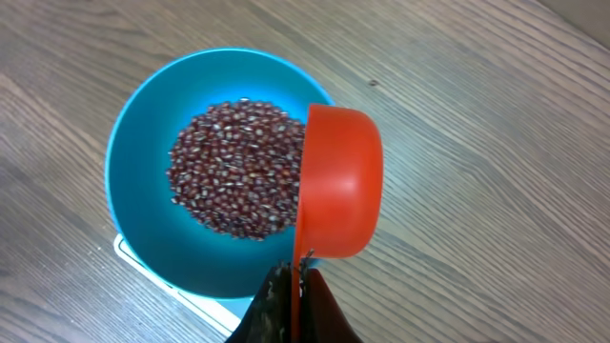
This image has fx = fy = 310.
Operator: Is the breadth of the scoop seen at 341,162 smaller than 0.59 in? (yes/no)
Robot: no
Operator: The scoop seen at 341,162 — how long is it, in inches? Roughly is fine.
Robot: about 2 in
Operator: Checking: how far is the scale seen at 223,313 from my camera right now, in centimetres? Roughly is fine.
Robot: about 29 cm
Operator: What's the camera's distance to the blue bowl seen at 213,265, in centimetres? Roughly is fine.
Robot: about 23 cm
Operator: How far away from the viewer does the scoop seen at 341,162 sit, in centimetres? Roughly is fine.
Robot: about 10 cm
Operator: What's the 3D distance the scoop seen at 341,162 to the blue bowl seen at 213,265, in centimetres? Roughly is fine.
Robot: about 17 cm
